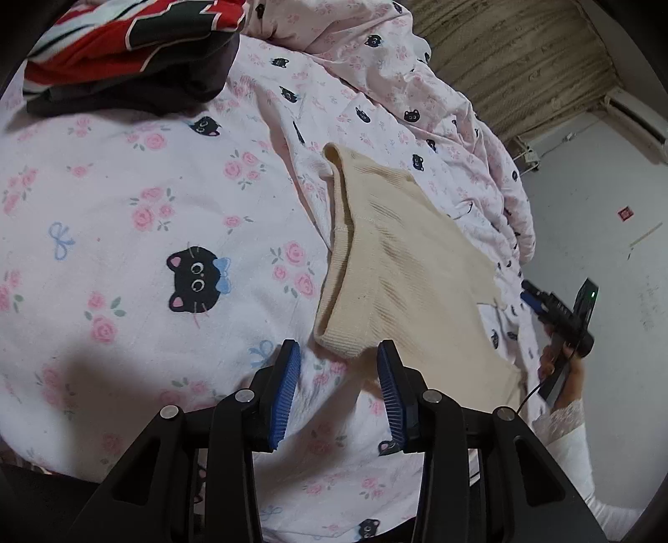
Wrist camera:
> please estimate depth for the spot at column 125, row 242
[mm] Leave out the unit.
84
> What distance separates the spot at column 554, row 257 from the spot at column 492, row 281 in mm? Leave out the unit.
1348
> Which of these is closer to the viewer: the spot at column 551, row 277 or the spot at column 296, row 112?
spot at column 296, row 112
> What's the distance from my viewpoint to the spot at column 554, row 257 in mm? Leave out the unit.
1202
> which is nearer, the spot at column 527, row 346 or the spot at column 535, row 230
spot at column 527, row 346
> Tell me the distance from the viewpoint to the spot at column 492, row 281. [mm] Leave out the unit.
448
> Find the real distance, not the image one, between the spot at column 551, row 277 and the spot at column 527, row 346. [mm] Leave out the unit.
1154
